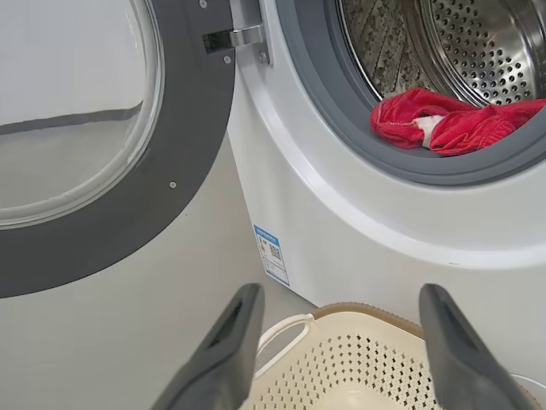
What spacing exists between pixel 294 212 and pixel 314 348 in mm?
192

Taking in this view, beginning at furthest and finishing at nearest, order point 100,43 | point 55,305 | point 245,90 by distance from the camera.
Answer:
point 55,305 → point 245,90 → point 100,43

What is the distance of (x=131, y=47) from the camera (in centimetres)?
43.8

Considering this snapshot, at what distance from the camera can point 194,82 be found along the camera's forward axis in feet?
1.504

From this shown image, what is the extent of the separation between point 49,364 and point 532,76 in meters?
0.916

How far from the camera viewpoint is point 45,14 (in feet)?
1.308

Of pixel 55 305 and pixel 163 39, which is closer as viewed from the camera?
pixel 163 39

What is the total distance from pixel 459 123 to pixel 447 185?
60 mm

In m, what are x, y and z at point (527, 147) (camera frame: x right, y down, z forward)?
(0.195, -0.046, 0.286)

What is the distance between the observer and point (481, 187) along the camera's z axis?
33.6 centimetres

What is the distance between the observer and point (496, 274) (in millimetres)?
331

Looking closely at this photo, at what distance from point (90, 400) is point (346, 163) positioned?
0.522 meters

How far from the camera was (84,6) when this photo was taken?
0.407 metres

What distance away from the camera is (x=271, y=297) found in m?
0.710

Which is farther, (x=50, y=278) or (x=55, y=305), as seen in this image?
(x=55, y=305)

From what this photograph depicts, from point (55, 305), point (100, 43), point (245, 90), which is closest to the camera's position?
point (100, 43)

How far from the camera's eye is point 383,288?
475 millimetres

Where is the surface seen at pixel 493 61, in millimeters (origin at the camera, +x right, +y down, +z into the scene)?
(362, -237, 634)

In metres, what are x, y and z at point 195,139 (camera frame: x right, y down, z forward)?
(-0.087, -0.073, 0.479)

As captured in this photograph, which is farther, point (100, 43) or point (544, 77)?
point (544, 77)

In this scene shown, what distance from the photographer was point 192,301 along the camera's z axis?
75.6 centimetres

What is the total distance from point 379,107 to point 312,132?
0.085 m

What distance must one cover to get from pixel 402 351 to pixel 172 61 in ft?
1.353
